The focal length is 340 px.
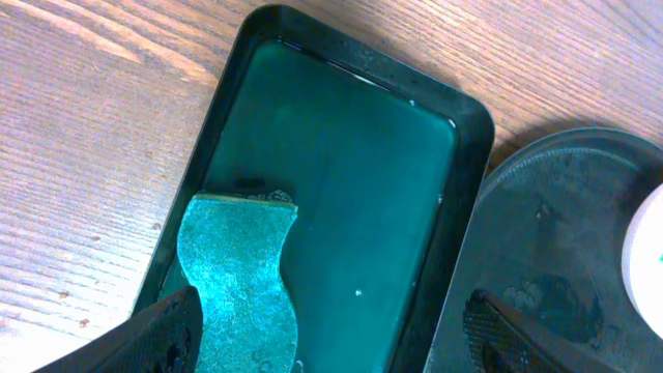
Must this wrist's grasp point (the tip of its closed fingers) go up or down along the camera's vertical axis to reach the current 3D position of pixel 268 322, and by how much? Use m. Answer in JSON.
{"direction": "down", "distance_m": 0.051}

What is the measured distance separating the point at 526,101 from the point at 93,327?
1.243 ft

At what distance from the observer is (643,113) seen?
33.8cm

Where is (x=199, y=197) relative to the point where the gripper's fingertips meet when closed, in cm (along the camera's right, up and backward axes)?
(-8.0, 2.8, -10.7)

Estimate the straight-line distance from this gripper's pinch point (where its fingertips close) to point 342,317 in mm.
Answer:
169

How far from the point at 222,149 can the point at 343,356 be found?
176 mm

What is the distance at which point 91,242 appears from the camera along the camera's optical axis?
0.699 feet

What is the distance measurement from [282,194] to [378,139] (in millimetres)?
86

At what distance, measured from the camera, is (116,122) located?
0.715 feet

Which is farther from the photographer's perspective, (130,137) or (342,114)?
(342,114)

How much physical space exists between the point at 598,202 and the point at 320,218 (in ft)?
0.876

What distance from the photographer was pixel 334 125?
0.831 ft

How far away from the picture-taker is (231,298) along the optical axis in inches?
8.08

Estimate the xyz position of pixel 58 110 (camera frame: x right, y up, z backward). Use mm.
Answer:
(-174, 49, -210)

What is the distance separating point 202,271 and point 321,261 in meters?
0.084

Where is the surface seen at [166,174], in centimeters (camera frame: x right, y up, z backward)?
(-11.3, 0.9, -22.5)

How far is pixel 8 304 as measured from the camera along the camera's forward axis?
0.661 feet

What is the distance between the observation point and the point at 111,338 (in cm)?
6.3

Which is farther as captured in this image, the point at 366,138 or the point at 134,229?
the point at 366,138

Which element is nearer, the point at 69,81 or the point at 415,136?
the point at 69,81

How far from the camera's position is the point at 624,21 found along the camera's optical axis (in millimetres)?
334

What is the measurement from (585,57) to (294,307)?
35.3 centimetres

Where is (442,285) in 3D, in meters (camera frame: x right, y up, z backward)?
(0.079, -0.071, -0.242)

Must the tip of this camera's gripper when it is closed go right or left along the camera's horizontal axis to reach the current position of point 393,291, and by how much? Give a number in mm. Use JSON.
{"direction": "right", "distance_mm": 47}

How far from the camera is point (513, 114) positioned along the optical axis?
0.298 metres
